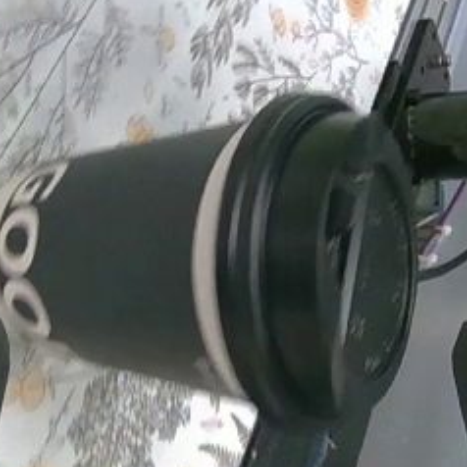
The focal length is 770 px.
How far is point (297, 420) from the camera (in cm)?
18.8
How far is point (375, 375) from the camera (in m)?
0.206
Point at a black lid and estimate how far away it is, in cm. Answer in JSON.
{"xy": [316, 263], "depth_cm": 16.7}
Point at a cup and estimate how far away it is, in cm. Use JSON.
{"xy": [234, 259], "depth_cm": 17.0}
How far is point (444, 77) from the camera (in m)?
0.622
